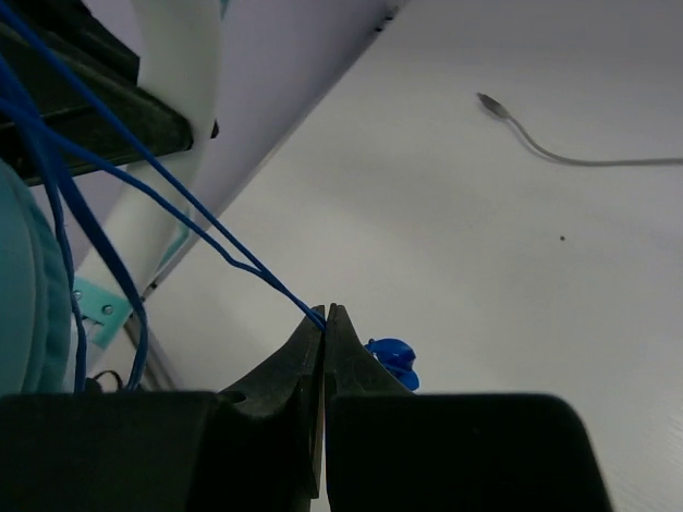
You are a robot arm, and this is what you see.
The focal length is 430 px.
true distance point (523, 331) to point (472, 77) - 0.361 meters.
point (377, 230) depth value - 0.505 meters.
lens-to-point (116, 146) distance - 0.172 meters.
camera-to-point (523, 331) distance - 0.361 meters.
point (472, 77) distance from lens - 0.564 meters.
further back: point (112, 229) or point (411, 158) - Point (411, 158).
